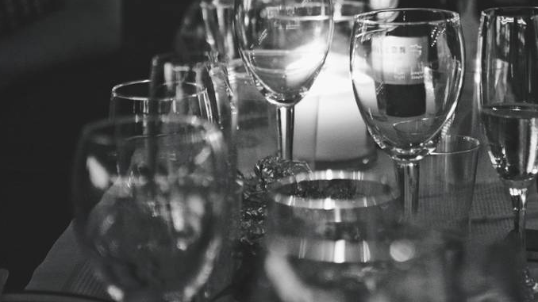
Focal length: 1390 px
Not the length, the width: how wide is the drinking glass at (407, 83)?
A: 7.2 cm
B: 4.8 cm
A
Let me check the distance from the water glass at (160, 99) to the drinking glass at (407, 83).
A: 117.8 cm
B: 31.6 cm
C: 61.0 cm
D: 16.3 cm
D
